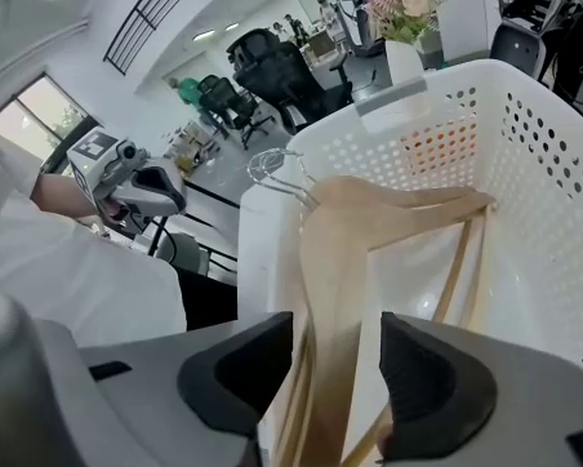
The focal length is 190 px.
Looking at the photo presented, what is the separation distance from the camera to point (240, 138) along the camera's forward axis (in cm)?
329.8

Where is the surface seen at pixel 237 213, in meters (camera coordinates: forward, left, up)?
(2.239, 0.612, 0.222)

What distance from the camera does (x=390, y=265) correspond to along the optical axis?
285 mm

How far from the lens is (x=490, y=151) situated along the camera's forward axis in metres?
0.16

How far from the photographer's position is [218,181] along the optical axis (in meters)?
3.01

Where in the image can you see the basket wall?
(569, 190)

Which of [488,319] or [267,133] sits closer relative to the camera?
[488,319]

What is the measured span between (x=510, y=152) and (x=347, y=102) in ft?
4.61

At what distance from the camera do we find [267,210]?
0.56 metres

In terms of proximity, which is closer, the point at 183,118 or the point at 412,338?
the point at 412,338

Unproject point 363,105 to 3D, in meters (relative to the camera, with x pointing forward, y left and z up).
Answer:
(0.170, -0.070, 0.135)

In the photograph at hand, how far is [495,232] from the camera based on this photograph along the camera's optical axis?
18.7 cm

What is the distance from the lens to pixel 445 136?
173mm

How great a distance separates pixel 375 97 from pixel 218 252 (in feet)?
4.83

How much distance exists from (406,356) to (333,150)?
21.6 cm

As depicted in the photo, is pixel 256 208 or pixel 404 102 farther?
pixel 256 208

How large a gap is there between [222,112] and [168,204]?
9.161ft

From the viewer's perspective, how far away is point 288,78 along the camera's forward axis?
967 mm
